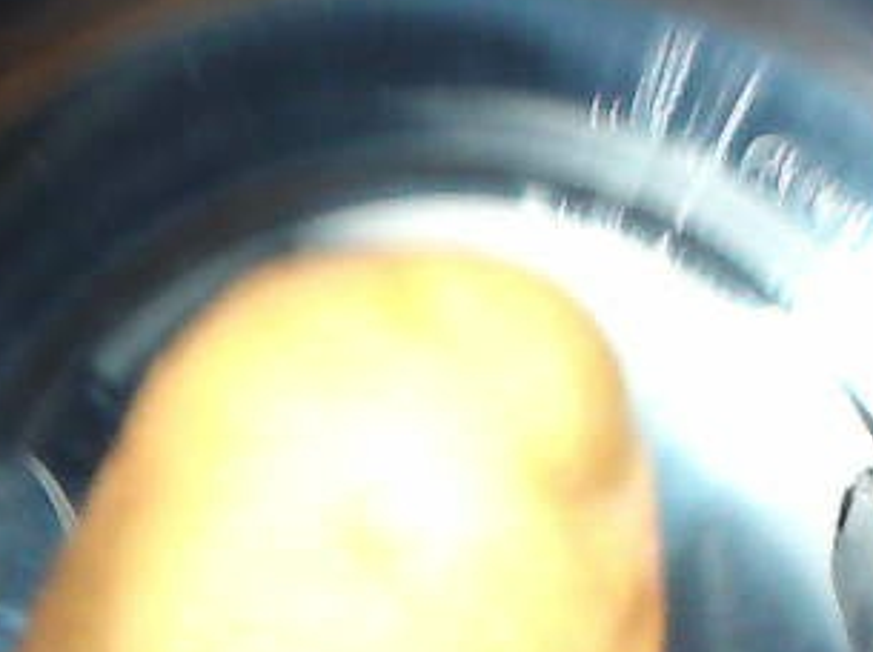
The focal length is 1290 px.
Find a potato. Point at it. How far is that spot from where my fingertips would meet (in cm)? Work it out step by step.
Where the fingertips would meet: pixel (387, 518), depth ≈ 13.4 cm
Potato: pixel (350, 619), depth ≈ 10.1 cm
Forward = object depth − fingertip depth = 10.1 − 13.4 = -3.3 cm
Right of the fingertips ≈ -0.3 cm
Down from the fingertips ≈ 0.1 cm
Distance = √(forward² + right² + down²) = √((-3.3)² + (-0.3)² + 0.1²) = 3.3 cm
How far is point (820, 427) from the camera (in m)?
0.187
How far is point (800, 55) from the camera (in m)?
0.160
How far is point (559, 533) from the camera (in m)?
0.105
